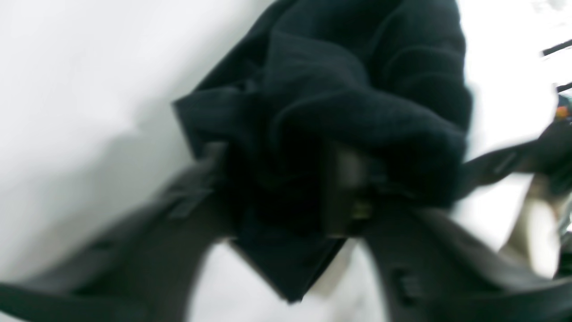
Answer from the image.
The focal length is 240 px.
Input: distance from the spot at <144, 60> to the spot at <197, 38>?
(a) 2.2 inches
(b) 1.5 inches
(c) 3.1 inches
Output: (b) 1.5 inches
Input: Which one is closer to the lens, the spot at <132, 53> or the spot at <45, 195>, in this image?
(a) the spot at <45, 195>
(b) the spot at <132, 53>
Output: (a) the spot at <45, 195>
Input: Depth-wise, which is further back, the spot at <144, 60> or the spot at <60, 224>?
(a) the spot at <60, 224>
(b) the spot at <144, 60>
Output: (b) the spot at <144, 60>
